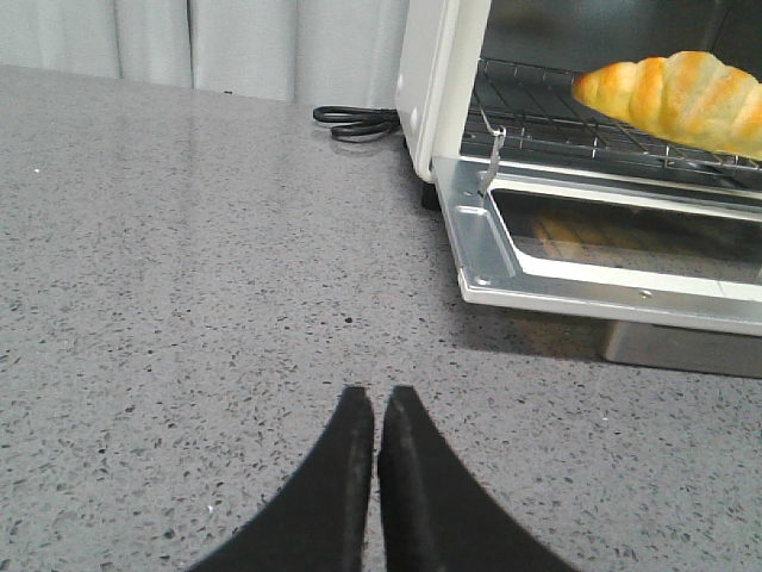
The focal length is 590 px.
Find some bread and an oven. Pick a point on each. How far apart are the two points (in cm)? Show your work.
Bread: pixel (686, 98), depth ≈ 33.9 cm
Oven: pixel (430, 85), depth ≈ 36.2 cm
Difference in the image plane ≈ 14.5 cm
Depth difference = 36.2 - 33.9 = 2.3 cm
Total distance = sqrt(difference in the image plane^2 + depth difference^2) = sqrt(14.5^2 + 2.3^2) = 14.7 cm
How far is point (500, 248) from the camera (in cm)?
28.2
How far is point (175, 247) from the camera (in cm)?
31.3
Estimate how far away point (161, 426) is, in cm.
20.3
